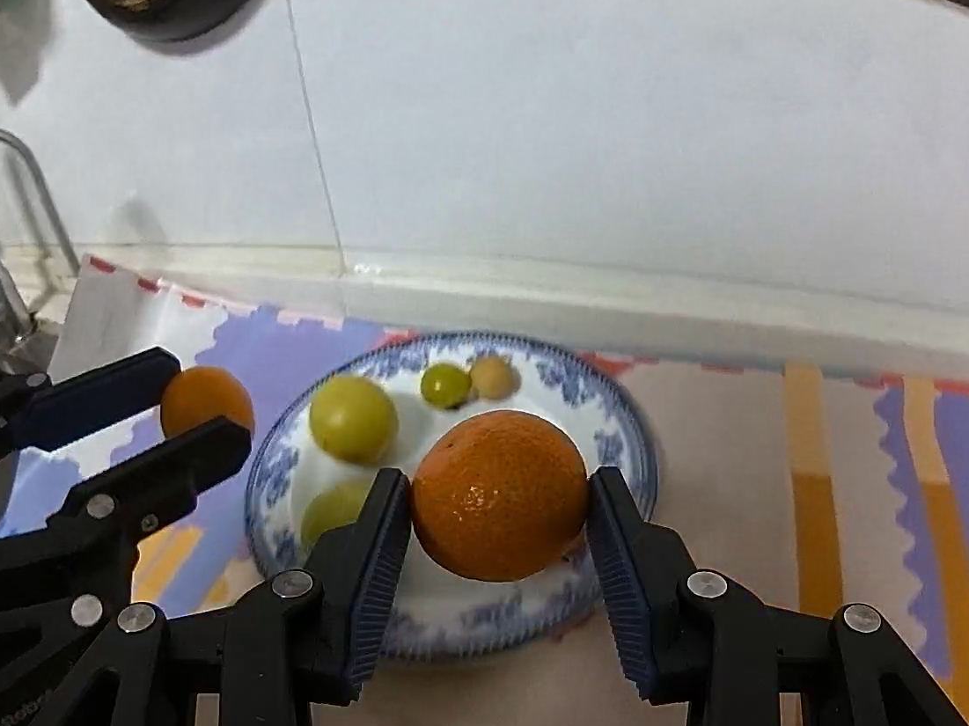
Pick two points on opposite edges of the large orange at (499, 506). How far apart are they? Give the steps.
Physical size ≈ 3.6 cm
Edge pixels: (499, 410), (499, 581)
Size in pixels = 581 - 410 = 171 px
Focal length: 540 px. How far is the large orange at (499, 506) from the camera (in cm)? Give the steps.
Depth = focal length × physical size / size in pixels = 540 × 3.6 / 171 = 11.4 cm
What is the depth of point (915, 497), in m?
0.229
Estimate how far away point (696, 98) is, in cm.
24.7
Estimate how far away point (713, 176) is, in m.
0.271
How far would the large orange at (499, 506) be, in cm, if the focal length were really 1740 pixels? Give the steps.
Depth = focal length × physical size / size in pixels = 1740 × 3.6 / 171 = 36.6 cm
